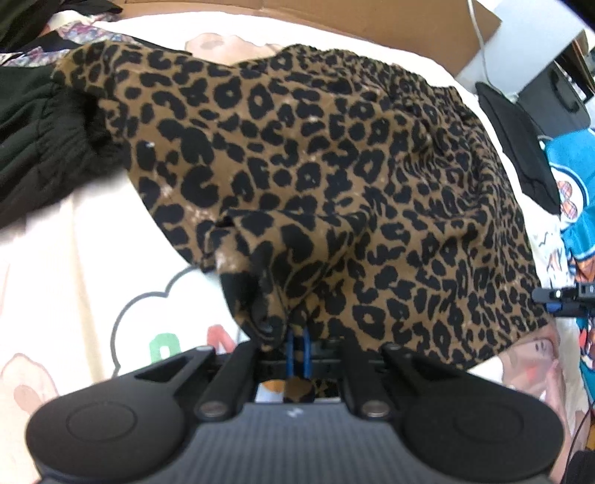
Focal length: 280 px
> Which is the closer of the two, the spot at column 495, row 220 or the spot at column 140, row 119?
The spot at column 140, row 119.
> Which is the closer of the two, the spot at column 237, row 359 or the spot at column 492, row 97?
The spot at column 237, row 359.
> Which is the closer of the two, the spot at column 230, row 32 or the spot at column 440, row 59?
The spot at column 230, row 32.
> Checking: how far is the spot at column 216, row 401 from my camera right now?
61 mm.
